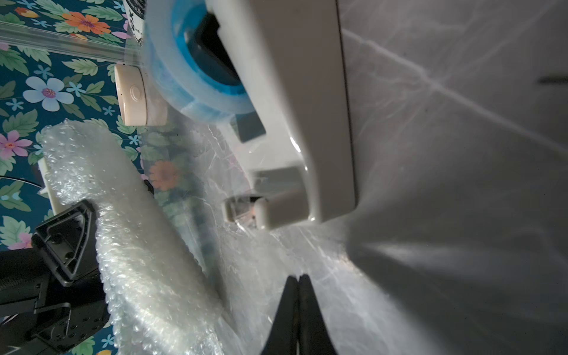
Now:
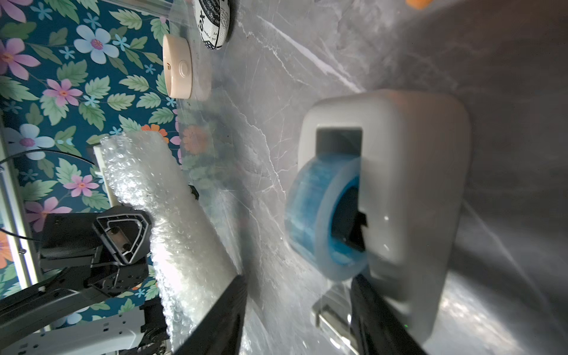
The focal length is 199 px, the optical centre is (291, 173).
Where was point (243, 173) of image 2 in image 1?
[192, 161]
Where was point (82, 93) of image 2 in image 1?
[31, 143]
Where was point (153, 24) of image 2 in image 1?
[110, 69]
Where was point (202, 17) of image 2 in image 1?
[131, 15]
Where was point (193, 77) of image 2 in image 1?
[146, 99]
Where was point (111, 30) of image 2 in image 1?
[65, 79]
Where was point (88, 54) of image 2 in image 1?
[39, 103]
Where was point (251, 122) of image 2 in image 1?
hidden
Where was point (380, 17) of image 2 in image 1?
out of view
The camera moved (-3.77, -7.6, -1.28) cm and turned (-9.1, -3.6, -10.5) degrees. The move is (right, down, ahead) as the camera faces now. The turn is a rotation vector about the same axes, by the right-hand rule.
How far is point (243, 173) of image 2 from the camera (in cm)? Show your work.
In image 1: (192, 161)
Lens distortion: small
Without the rotation = (192, 161) rotated by (9.1, 3.6, 10.5) degrees = (211, 113)
Shift in y = 113 - 173 = -60 px
Pixels from centre = 113 - 173 = -60 px
Depth = (focal length × move down - pixels from centre × move ahead) / shift = (199 × (-7.6) - (-60) × (-1.28)) / (-60) = (-1512.4 - 76.8) / (-60) = -1589.2 / (-60) = 26.5 cm
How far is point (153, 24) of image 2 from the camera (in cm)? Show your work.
In image 1: (110, 69)
Lens distortion: small, but non-square pixels can throw off triangulation
Depth by eye ≈ 63.4 cm
